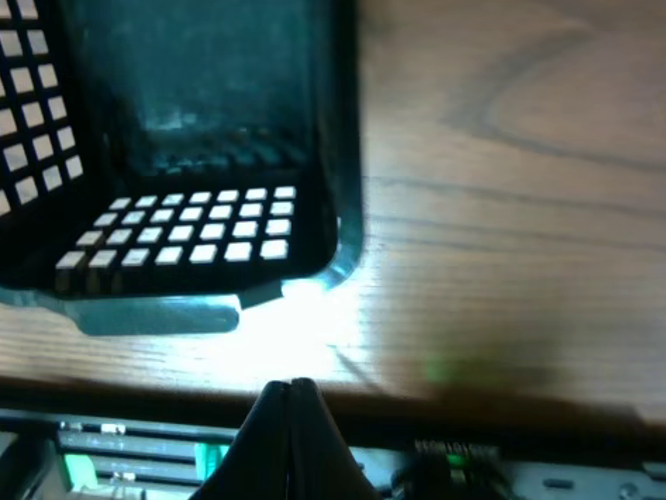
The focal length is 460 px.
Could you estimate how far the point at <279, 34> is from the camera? 18.2 cm
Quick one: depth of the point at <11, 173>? 14.7 cm
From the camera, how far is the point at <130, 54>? 18.3 cm
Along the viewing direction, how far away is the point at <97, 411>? 25.5 cm
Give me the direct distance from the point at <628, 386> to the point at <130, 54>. 29.9 cm
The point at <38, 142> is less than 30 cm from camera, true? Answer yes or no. yes
